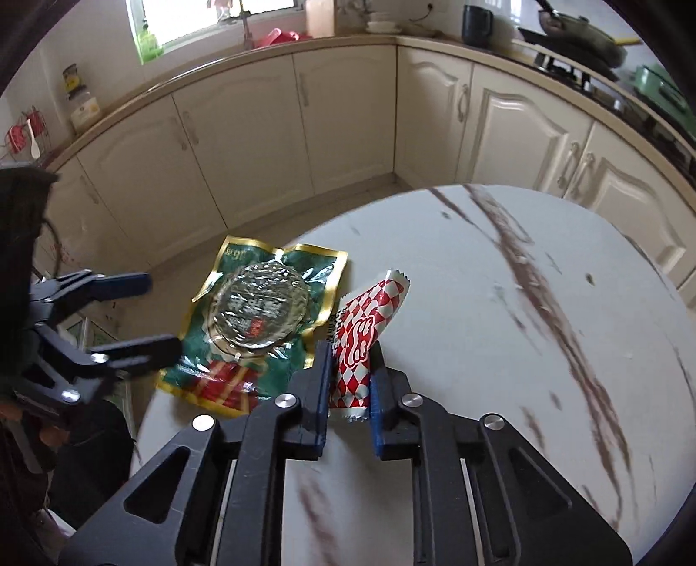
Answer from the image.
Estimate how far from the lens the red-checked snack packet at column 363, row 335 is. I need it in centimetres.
9.5 cm.
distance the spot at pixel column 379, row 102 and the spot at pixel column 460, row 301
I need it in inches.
42.8 in.
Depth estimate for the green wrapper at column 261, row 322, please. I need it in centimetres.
13.0 cm.
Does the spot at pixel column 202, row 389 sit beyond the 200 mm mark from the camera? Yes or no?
No.
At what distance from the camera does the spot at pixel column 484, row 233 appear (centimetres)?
17.0 cm.
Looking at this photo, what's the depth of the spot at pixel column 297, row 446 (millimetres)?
62 mm.
